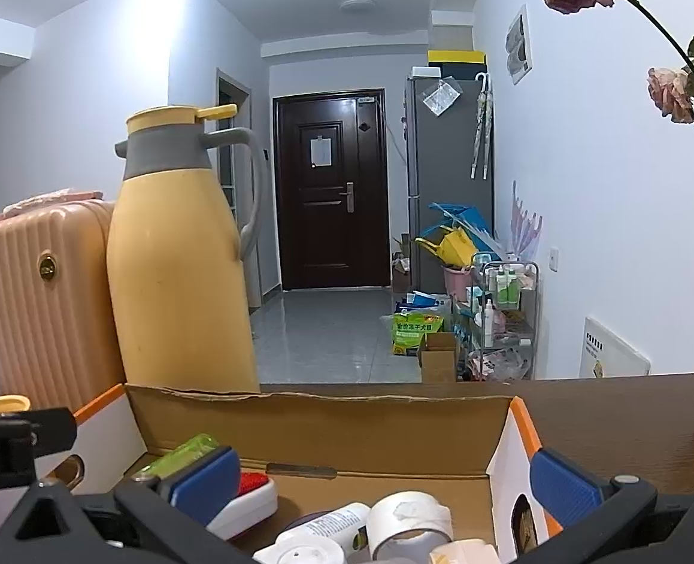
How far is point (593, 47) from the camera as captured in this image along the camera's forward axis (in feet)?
3.550

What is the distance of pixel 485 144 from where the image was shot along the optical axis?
2.716m

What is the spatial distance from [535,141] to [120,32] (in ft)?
8.667

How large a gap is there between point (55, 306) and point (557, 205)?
65.65 inches

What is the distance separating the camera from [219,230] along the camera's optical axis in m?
0.396

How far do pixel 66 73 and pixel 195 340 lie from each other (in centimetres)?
320.3

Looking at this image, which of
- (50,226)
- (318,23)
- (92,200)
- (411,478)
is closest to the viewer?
(411,478)

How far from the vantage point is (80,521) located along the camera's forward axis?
0.060 metres

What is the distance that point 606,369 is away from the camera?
1090mm

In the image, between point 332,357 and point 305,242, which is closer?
point 332,357

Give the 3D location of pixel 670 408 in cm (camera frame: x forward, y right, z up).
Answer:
(36.8, 34.2, -12.4)

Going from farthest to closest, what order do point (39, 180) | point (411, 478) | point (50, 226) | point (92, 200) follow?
point (39, 180) → point (92, 200) → point (50, 226) → point (411, 478)

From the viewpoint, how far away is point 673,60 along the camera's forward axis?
2.263 feet

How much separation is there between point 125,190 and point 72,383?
0.662 feet

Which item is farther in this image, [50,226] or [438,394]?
[438,394]

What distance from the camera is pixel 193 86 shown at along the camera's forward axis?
9.098ft

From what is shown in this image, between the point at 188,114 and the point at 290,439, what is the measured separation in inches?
11.89

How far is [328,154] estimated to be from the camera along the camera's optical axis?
447.1 cm

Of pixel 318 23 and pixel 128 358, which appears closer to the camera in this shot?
pixel 128 358

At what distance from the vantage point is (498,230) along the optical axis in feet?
8.564

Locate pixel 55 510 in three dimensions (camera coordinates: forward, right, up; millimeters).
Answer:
(66, -59, -42)

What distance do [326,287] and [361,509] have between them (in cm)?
444.5

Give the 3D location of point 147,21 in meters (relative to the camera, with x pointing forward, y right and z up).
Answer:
(2.337, -1.315, 1.733)
